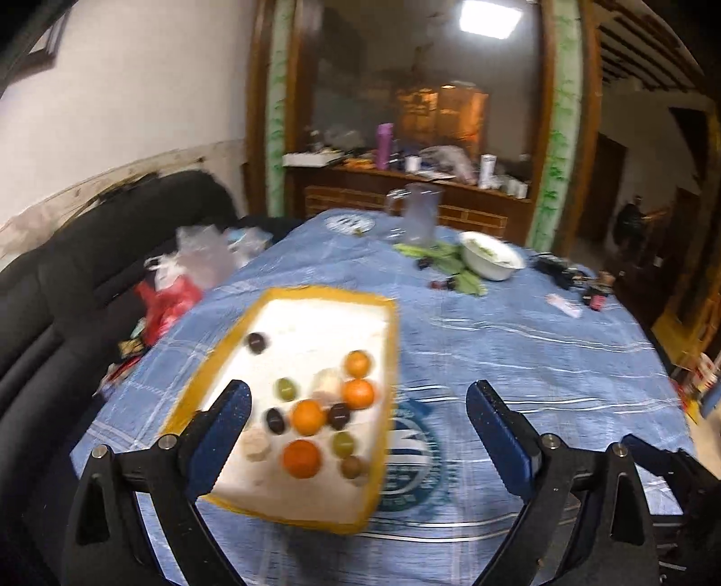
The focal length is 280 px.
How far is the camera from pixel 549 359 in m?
0.34

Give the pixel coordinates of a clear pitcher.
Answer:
[419,216]

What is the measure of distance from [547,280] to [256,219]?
4.280 ft

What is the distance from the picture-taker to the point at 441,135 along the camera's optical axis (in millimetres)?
1129

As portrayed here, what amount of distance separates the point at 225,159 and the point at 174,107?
0.51 metres

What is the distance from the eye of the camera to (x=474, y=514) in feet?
0.57

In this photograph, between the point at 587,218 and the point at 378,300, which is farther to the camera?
the point at 587,218

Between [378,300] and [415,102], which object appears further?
[415,102]

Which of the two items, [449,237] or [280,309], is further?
[449,237]

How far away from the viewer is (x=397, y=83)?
3.414 ft

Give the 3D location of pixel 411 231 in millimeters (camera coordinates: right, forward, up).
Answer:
(115, 592, 160)

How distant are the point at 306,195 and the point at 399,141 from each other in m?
0.55

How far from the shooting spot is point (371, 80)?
106.8 centimetres

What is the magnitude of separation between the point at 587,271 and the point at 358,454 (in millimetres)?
841

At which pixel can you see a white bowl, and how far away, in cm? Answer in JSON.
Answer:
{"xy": [491, 261], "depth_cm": 48.8}

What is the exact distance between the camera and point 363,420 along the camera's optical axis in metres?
0.26

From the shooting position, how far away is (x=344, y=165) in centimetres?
118.6

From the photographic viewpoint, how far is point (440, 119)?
1.08 meters

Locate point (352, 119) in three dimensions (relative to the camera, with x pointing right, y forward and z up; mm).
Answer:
(-36, 1227, 966)
